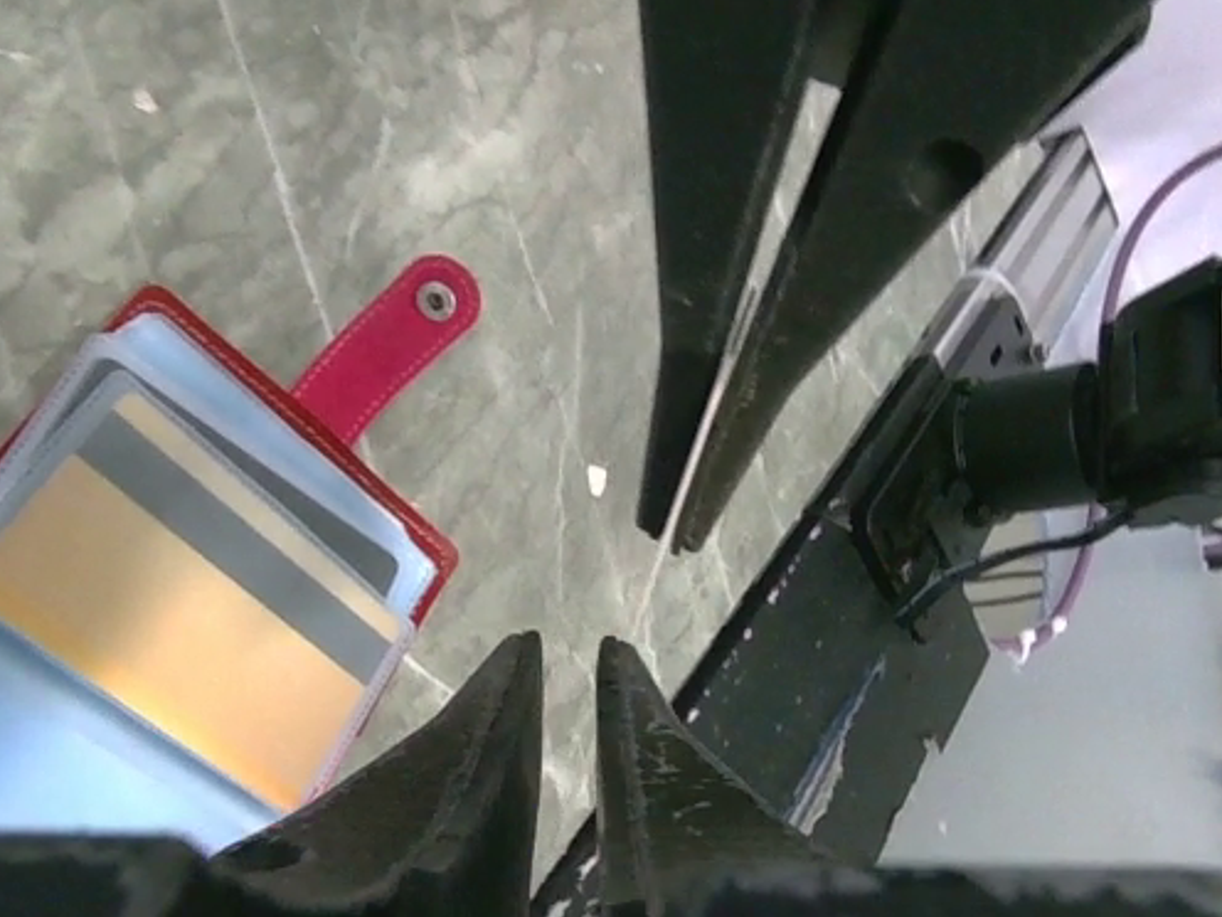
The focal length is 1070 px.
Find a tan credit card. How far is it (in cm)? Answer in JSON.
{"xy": [156, 575], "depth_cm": 22.7}
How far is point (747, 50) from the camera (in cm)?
11.2
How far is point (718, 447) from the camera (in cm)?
15.8
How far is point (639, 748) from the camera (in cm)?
10.0
